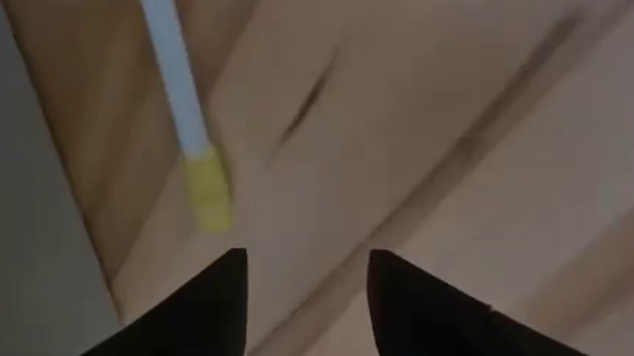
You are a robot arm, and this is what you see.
depth of the spot at 265,79	11.4 centimeters.
depth of the spot at 417,213	13.4 centimeters.
depth of the spot at 329,59	11.2 centimeters.
depth of the spot at 289,134	12.2 centimeters.
